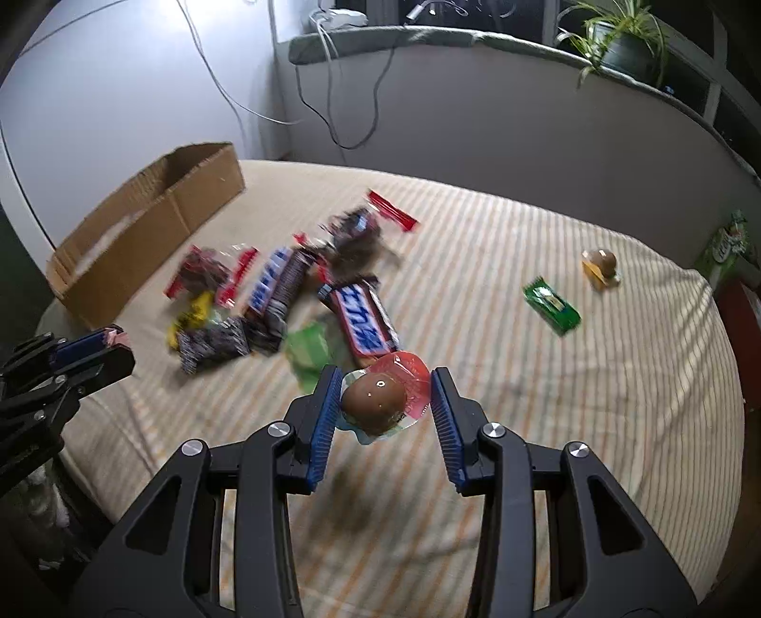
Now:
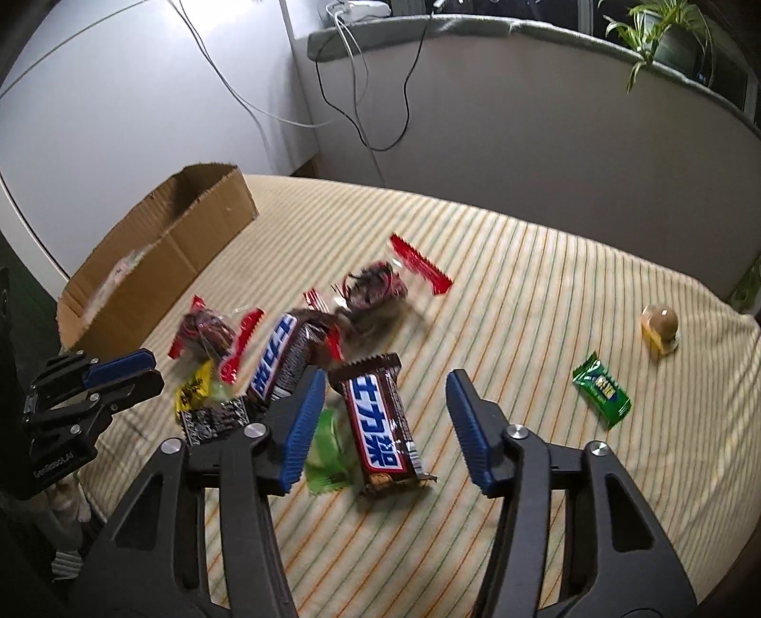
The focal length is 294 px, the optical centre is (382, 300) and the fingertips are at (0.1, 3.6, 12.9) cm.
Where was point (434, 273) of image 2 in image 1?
[404, 217]
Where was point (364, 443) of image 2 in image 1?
[352, 334]
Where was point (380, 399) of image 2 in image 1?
[364, 300]
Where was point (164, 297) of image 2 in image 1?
[159, 252]
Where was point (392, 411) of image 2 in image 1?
[375, 310]
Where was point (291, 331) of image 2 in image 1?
[286, 257]
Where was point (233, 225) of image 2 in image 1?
[224, 194]
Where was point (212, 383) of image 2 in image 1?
[211, 308]
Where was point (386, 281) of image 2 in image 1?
[366, 219]
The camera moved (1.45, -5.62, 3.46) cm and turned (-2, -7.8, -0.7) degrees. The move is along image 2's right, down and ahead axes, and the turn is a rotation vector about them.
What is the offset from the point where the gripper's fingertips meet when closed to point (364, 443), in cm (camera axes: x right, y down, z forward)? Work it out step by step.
Same point in image 1: (352, 334)
Lens distortion: too large to triangulate
Depth: about 13.1 cm
Right of the camera: about -0.9 cm
Down from the camera: about 7.0 cm
From the fingertips = (right, down, depth) - fingertips = (-0.9, 7.0, 13.1) - (0.1, 3.6, 12.9) = (-1.0, 3.4, 0.2) cm
Is that point where the fingertips would close? no
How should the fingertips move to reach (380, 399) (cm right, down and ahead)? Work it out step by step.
Same point in image 1: (364, 300)
Lens distortion: small
With the camera's turn undone = (364, 300) rotated by (2, 7.8, 0.7) degrees = (404, 290)
Parallax in y = 290 - 399 = -109 px
Pixels from centre = 290 - 300 = -10 px
Depth = (focal length * move down - pixels from centre * move ahead) / parallax = (294 * (-5.62) - (-10) * 3.46) / (-109) = (-1652.28 - (-34.6)) / (-109) = -1617.68 / (-109) = 14.8 cm
Right of the camera: about -0.1 cm
Down from the camera: about 5.2 cm
From the fingertips = (right, down, depth) - fingertips = (-0.1, 5.2, 14.8) - (0.1, 3.6, 12.9) = (-0.2, 1.6, 1.9) cm
Is that point where the fingertips would close? no
